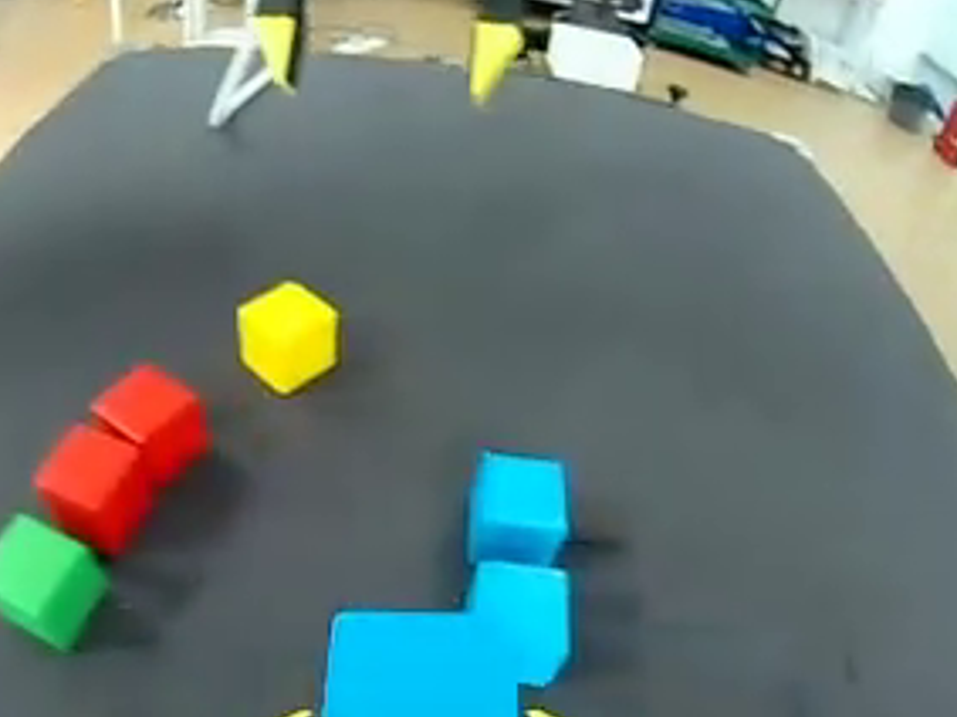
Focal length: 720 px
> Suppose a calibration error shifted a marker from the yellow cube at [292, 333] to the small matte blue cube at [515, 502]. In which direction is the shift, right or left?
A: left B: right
B
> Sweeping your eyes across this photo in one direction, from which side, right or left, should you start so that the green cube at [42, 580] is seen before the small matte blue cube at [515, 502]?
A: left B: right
A
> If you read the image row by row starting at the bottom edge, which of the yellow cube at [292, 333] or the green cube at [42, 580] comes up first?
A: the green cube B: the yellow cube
A
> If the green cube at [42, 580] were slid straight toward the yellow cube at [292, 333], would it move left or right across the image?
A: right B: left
A
